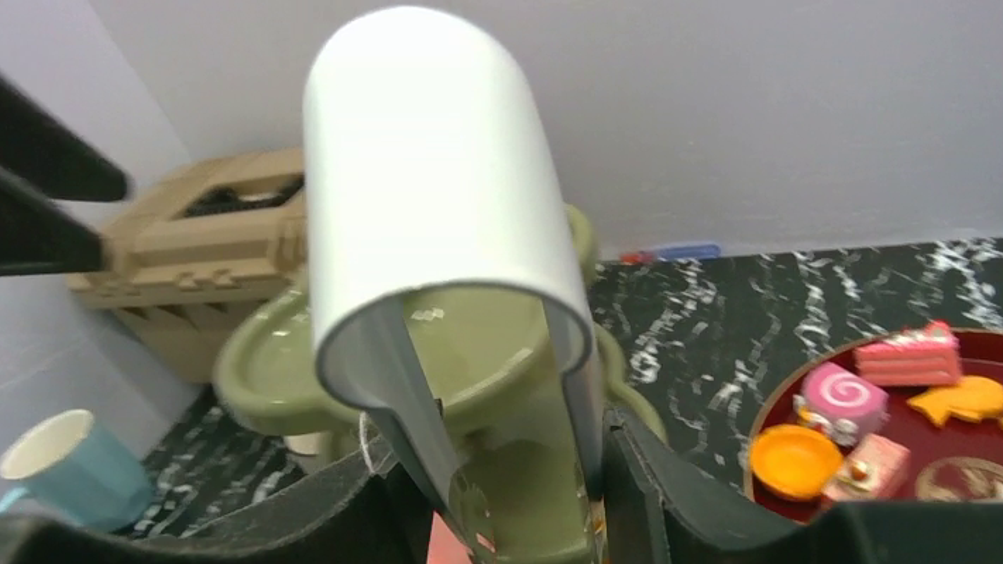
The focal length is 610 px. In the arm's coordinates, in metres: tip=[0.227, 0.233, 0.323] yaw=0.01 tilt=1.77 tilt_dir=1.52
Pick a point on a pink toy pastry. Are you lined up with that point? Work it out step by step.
Pink toy pastry: pixel (913, 358)
Where the gripper would land if lowered vertically: below the image
Offset right in the image ~ 0.228 m
Offset up in the image ~ 0.256 m
Image right, in the arm's axes = (cos(yaw), sin(yaw)) = (cos(0.01), sin(0.01)) = (1.000, 0.010)
Image up, in the arm's axes = (-sin(yaw), cos(yaw)) = (-0.010, 1.000)
Move = offset right * image right + offset up * image up = 0.228 * (1.000, 0.010) + 0.256 * (-0.010, 1.000) = (0.225, 0.258) m
New position = tip + move = (0.227, 0.233) + (0.225, 0.258) = (0.452, 0.491) m
Distance to move = sqrt(0.225**2 + 0.258**2) = 0.342 m
Lined up (within 0.02 m)? 0.342 >= 0.02, so no
